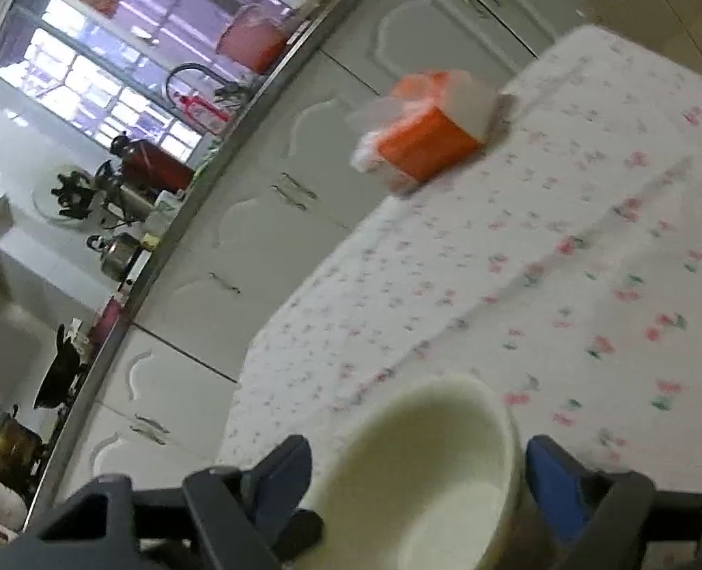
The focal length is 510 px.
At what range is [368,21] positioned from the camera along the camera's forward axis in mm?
1198

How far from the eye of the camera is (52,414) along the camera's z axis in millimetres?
1495

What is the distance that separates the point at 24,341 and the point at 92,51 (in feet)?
3.92

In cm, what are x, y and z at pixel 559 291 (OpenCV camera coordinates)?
(10.0, 0.2, 23.3)

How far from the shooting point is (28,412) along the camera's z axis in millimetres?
1605

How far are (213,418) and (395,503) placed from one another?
5.235 feet

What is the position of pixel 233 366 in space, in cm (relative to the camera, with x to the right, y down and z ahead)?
(-42.1, 28.1, 178.2)

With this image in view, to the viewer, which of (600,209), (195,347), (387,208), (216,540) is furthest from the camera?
(195,347)

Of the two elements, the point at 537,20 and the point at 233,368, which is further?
the point at 233,368

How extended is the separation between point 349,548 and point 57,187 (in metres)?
2.14

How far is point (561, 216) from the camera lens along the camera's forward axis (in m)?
0.27

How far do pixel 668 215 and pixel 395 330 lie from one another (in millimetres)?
199

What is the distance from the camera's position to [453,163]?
1.407 ft

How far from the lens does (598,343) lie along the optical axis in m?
0.19

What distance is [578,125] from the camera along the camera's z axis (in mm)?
304

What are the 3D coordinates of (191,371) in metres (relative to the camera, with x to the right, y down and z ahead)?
(-0.565, 0.290, 1.726)

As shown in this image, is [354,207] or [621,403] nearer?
[621,403]

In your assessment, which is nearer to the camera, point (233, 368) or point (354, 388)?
point (354, 388)

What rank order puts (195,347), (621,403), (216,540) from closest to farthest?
(216,540) → (621,403) → (195,347)

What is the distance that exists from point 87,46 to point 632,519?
2295 mm

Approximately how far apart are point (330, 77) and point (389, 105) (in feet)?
3.01

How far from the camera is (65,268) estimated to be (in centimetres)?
191.2

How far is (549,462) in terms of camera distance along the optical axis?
104 millimetres
